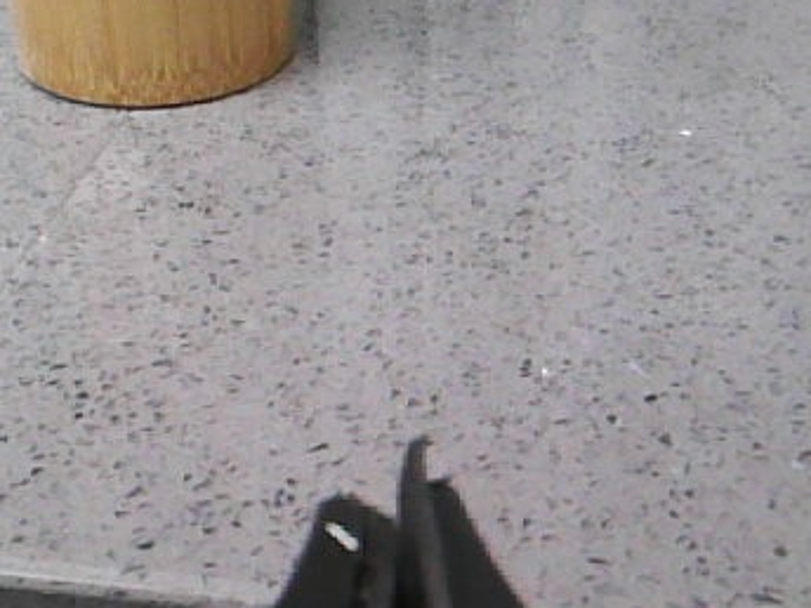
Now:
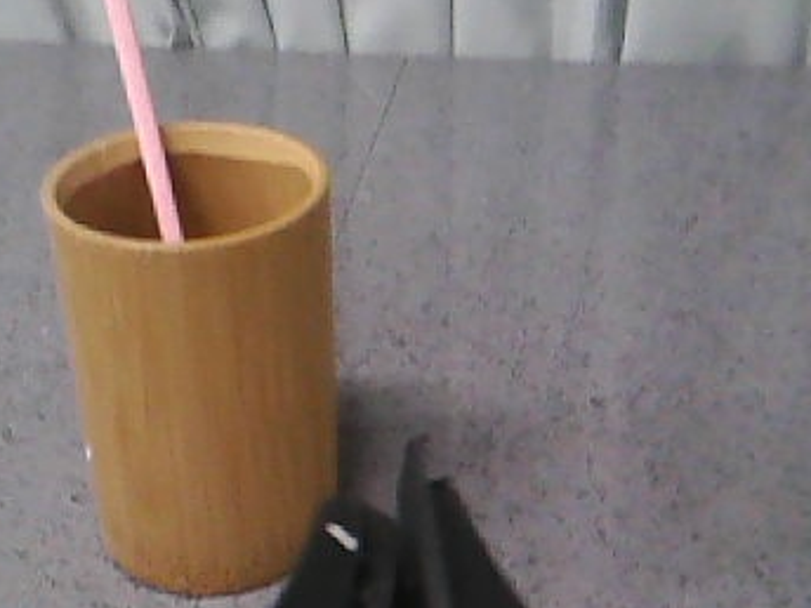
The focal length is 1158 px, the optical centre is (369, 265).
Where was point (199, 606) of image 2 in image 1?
[129, 116]
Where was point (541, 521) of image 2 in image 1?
[522, 59]
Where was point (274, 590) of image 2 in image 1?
[216, 104]
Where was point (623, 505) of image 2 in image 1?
[615, 47]
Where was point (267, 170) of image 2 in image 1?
out of view
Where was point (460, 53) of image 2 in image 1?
out of view
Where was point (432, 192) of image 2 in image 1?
out of view
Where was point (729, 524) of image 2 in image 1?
[735, 59]
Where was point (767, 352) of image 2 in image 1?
out of view
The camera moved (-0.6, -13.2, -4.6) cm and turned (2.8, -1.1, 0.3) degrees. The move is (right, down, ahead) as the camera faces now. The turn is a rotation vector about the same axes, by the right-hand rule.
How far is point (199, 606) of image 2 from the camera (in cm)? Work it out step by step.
In image 1: (129, 116)
Lens distortion: small
Corrected for the turn = (129, 116) rotated by (-2.8, 1.1, -0.3) degrees = (153, 175)
Parallax in y = 175 - 606 = -431 px
Pixels from centre = 175 - 265 = -90 px
Depth = (focal length × move down - pixels from centre × move ahead) / parallax = (1158 × (-13.2) - (-90) × (-4.6)) / (-431) = (-15285.6 - 414) / (-431) = -15699.6 / (-431) = 36.4 cm
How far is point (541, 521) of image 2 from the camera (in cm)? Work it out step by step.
In image 1: (522, 59)
Lens distortion: small
Corrected for the turn = (522, 59) rotated by (-2.8, 1.1, -0.3) degrees = (543, 116)
Parallax in y = 116 - 521 = -405 px
Pixels from centre = 116 - 265 = -149 px
Depth = (focal length × move down - pixels from centre × move ahead) / parallax = (1158 × (-13.2) - (-149) × (-4.6)) / (-405) = (-15285.6 - 685.4) / (-405) = -15971 / (-405) = 39.4 cm
